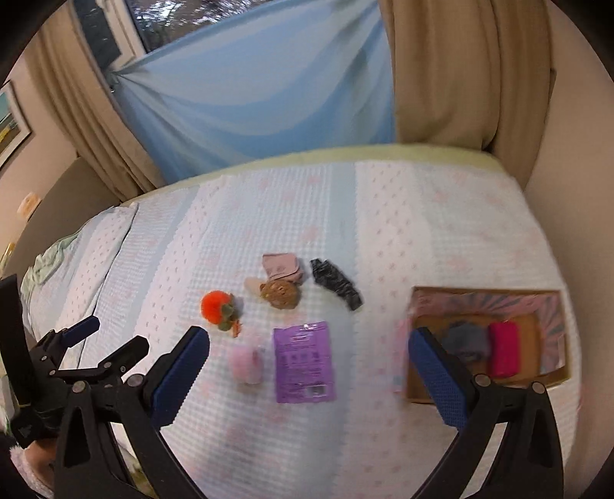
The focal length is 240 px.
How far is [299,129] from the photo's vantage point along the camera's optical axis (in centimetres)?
89.0

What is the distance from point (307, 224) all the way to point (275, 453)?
513 millimetres

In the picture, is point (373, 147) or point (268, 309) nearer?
point (268, 309)

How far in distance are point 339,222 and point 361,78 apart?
2.015 ft

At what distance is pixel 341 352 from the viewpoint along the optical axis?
405 millimetres

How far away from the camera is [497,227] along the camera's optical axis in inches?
17.29

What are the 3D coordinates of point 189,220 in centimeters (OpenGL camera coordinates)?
(-39.5, 13.8, -72.1)

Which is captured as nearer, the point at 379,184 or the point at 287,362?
the point at 287,362

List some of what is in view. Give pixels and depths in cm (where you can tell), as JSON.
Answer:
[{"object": "purple packet", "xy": [304, 363], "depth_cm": 40.5}, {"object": "black scrunchie", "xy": [335, 284], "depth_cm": 44.6}, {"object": "bed cover", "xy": [421, 215], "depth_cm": 51.3}, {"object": "cardboard box", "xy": [553, 375]}, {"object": "pink fluffy roll", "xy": [247, 363], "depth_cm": 38.2}, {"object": "orange pompom toy", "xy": [218, 305], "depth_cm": 44.7}]

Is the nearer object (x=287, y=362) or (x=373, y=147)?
(x=287, y=362)

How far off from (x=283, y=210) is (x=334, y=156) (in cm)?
27.5

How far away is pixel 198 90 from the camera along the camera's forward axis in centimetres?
73.1

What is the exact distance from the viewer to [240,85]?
727mm

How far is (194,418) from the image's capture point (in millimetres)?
377

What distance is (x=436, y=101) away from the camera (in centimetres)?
53.2

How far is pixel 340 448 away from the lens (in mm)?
302

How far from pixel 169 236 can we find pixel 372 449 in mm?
815

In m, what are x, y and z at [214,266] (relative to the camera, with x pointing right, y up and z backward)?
(-0.239, -0.015, -0.581)
